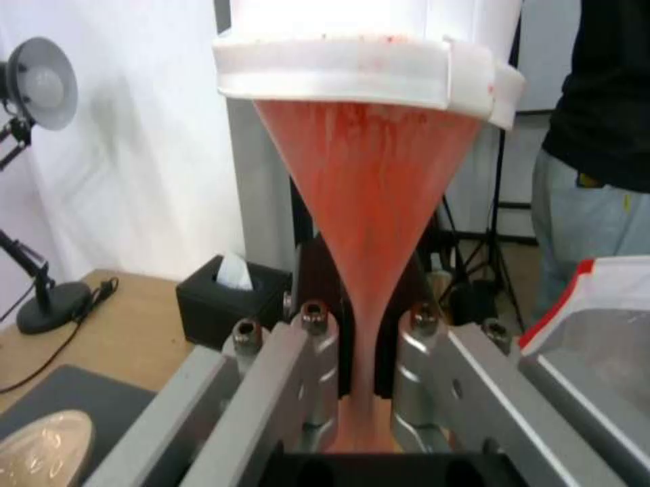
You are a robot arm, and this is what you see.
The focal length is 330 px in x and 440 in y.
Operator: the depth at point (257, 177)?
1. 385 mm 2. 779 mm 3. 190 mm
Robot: 2. 779 mm
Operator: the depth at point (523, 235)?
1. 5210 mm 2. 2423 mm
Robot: 2. 2423 mm
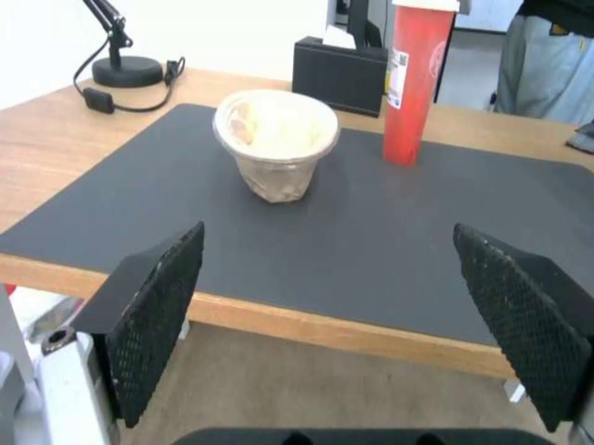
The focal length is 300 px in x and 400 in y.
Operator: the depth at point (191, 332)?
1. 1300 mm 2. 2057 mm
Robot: 1. 1300 mm
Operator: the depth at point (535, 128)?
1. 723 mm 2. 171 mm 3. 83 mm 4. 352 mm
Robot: 1. 723 mm
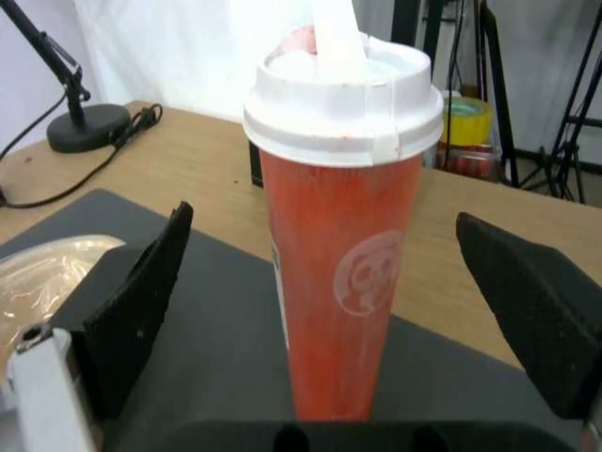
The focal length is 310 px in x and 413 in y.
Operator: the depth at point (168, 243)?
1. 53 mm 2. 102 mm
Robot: 2. 102 mm
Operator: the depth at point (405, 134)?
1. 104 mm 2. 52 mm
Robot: 1. 104 mm
